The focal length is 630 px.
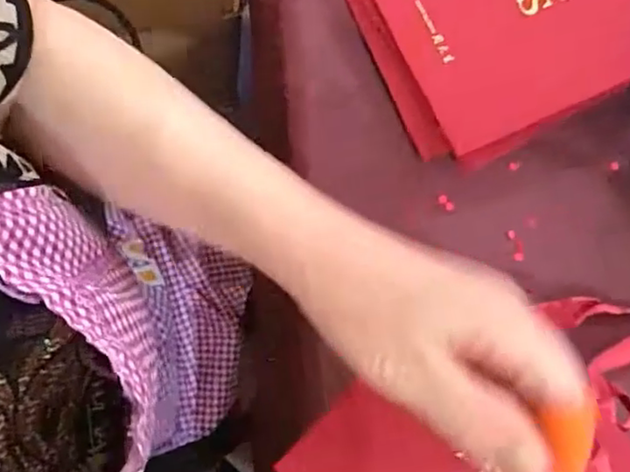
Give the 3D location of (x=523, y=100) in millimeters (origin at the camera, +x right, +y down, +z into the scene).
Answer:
(117, -77, 361)

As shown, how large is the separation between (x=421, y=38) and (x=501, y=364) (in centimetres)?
20.4

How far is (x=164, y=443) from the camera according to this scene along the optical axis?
455 mm

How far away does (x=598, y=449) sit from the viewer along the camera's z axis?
32.5 centimetres

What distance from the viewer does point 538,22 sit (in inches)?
14.44

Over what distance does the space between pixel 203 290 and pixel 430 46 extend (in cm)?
27.5

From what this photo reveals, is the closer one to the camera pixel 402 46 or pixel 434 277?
pixel 434 277

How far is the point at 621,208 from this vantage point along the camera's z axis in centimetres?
39.8

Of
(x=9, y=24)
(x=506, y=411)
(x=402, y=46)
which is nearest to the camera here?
(x=506, y=411)

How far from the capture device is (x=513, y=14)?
0.37 meters

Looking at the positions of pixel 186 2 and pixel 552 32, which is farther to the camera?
pixel 186 2

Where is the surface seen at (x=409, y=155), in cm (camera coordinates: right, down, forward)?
(6.0, -5.3, 41.0)

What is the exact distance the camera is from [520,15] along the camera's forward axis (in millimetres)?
367

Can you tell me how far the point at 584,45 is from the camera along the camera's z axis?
0.37 metres

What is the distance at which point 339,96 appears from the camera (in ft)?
1.38

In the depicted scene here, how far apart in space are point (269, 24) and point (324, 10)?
38 millimetres

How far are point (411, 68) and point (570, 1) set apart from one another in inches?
3.93

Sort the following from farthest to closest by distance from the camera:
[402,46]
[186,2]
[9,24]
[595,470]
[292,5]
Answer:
[186,2] > [292,5] > [402,46] > [595,470] > [9,24]

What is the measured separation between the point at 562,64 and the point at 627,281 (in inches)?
5.33

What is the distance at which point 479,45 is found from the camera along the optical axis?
14.36 inches

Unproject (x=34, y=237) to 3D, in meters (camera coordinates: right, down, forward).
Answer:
(-0.113, 0.001, 0.247)

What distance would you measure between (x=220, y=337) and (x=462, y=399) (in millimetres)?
339

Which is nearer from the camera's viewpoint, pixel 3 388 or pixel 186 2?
pixel 3 388
